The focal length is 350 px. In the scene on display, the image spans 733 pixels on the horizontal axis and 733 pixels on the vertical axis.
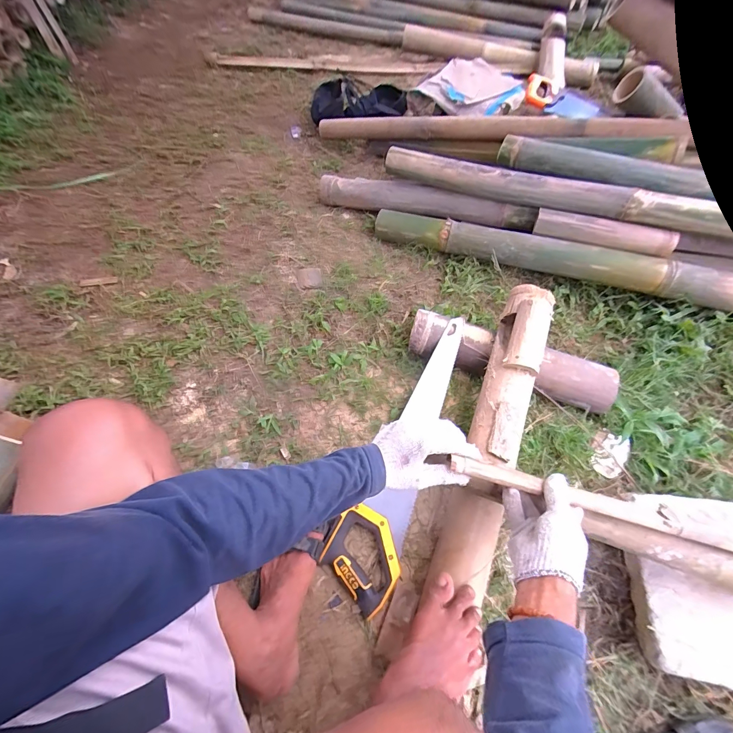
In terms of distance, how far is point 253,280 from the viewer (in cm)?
95.0

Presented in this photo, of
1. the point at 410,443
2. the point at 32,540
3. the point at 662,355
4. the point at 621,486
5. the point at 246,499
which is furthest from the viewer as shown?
the point at 662,355

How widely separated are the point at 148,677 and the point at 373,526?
373 millimetres

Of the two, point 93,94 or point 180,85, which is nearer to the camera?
point 93,94

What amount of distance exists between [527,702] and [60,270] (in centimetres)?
128.0

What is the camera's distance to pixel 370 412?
2.561 ft

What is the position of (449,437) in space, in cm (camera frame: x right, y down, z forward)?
(11.8, 10.2, 49.8)

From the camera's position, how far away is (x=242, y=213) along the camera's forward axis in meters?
1.10

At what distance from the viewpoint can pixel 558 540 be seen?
400 millimetres

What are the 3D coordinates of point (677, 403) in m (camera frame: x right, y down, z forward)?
(0.678, 0.080, 0.761)

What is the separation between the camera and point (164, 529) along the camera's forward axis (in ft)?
1.09

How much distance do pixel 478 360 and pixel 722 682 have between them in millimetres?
584

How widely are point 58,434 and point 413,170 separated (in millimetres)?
969

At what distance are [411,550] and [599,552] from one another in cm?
35.8

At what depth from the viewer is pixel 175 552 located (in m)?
0.34

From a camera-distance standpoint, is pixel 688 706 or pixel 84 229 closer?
pixel 688 706

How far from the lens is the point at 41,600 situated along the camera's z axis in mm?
237

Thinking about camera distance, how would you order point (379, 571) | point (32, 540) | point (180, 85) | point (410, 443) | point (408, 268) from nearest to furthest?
point (32, 540), point (410, 443), point (379, 571), point (408, 268), point (180, 85)

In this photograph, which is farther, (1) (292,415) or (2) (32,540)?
(1) (292,415)

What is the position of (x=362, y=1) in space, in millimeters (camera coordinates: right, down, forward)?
(-16, -1677, 1603)

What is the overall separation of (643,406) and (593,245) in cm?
39.4

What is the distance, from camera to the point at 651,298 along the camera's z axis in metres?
0.88

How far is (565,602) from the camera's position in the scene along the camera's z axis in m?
0.36
